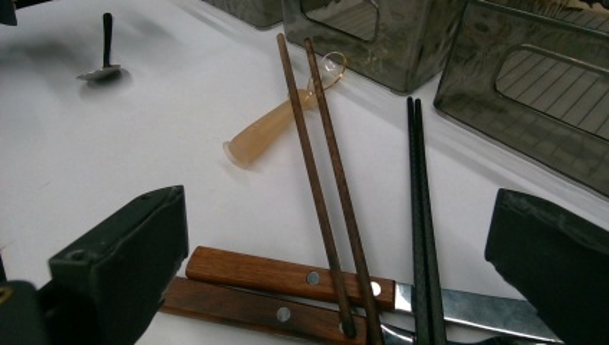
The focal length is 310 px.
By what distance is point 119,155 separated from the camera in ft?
0.71

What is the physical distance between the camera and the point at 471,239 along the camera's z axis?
15.7 cm

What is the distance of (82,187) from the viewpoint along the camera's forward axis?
0.20m

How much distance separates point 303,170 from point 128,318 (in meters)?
0.14

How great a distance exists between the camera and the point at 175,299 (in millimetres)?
135

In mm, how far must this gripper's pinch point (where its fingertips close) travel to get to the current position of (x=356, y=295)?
53

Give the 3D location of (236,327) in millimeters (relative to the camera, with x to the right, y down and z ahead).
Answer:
(-30, 67, 136)

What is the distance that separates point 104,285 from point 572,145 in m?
0.22

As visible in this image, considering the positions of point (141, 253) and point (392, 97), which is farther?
point (392, 97)

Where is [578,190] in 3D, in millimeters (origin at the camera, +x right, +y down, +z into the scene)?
(154, 10, 174)

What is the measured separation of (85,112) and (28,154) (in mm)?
52

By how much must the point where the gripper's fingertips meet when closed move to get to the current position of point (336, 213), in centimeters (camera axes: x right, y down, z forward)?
(0.9, 1.6, 6.1)

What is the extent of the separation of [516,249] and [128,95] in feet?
0.96

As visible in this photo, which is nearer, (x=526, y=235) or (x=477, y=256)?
(x=526, y=235)

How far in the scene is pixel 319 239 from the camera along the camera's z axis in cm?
16.3

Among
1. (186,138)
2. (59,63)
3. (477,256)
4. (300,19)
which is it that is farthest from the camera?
(59,63)

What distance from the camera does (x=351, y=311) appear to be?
0.13 metres

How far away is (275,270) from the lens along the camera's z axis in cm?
14.3

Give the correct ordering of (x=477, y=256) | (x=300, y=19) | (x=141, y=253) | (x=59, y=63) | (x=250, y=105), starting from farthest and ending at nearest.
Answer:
(x=59, y=63)
(x=300, y=19)
(x=250, y=105)
(x=477, y=256)
(x=141, y=253)

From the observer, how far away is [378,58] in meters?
0.24

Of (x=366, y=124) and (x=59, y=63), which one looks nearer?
(x=366, y=124)

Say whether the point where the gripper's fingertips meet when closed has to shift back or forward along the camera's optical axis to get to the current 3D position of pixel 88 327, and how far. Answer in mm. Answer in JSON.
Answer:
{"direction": "back", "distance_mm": 57}

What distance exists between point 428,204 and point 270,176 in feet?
0.31

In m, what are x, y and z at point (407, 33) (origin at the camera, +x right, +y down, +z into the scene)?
(0.070, -0.094, 0.211)

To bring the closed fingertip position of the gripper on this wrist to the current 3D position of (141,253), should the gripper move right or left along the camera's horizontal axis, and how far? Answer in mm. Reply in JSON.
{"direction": "left", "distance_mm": 43}

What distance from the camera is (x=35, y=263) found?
6.48 inches

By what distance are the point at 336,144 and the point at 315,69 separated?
86 mm
